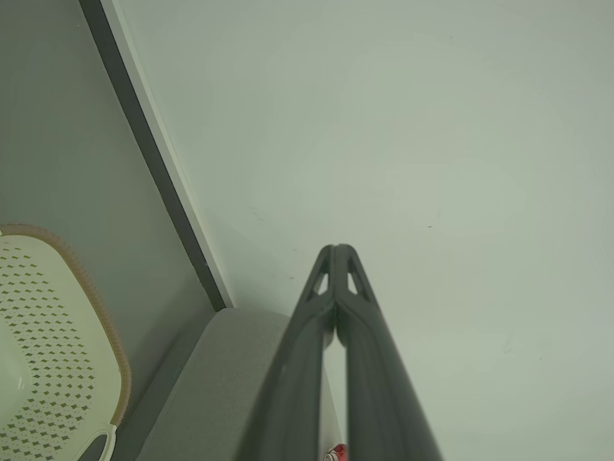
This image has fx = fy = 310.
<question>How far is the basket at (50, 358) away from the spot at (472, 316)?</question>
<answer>864 millimetres</answer>
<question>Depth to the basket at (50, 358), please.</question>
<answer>430 millimetres</answer>
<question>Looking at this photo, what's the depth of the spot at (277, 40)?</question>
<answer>533 millimetres</answer>
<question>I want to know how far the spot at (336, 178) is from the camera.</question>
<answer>639 millimetres</answer>
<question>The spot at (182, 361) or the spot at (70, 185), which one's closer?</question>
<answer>The spot at (70, 185)</answer>
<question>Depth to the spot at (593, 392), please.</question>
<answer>839 millimetres</answer>
